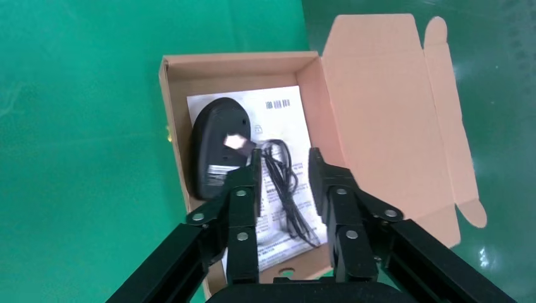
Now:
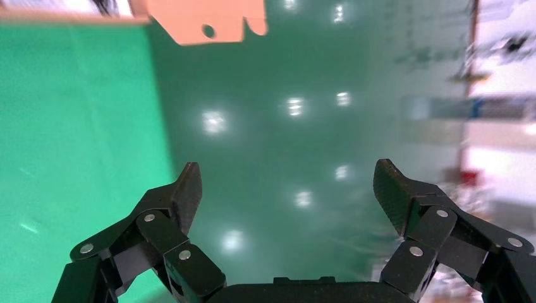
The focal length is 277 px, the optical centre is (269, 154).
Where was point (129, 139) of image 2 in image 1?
out of view
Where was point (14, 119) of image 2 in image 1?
out of view
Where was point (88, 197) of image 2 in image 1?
out of view
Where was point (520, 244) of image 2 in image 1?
on the gripper
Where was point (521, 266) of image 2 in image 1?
on the gripper
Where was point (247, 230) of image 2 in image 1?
out of view
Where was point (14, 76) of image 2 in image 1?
out of view
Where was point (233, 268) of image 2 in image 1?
out of view
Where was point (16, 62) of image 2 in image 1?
out of view
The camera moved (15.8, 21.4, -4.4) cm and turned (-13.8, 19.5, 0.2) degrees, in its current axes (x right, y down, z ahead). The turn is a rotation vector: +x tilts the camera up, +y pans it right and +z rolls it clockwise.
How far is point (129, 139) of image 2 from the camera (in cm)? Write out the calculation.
Same point in image 1: out of view, so can't triangulate
Depth ≈ 41.8 cm
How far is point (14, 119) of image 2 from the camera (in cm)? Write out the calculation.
Same point in image 1: out of view, so can't triangulate
Depth ≈ 33.0 cm
